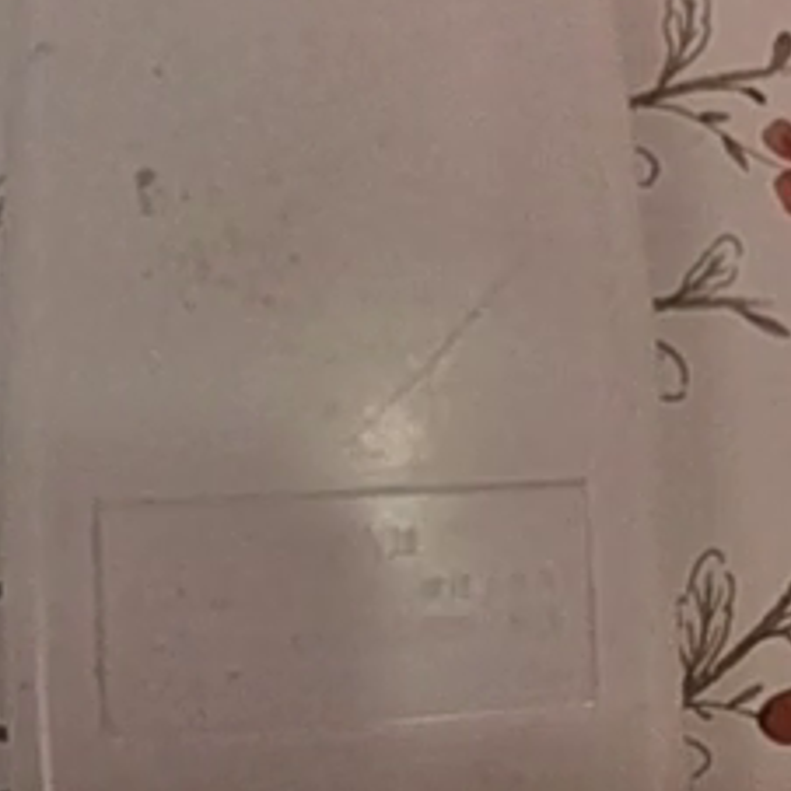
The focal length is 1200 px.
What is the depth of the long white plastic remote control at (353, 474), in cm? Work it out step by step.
Real size ≈ 5.0 cm
Endpoints: (5, 488), (652, 463)
Size in pixels = sqrt((652 - 5)^2 + (488 - 463)^2) = 647 px
Distance = focal length * real size / size in pixels = 1200 * 5.0 / 647 = 9.3 cm
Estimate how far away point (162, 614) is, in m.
0.086
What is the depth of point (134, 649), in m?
0.085
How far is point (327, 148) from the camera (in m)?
0.094
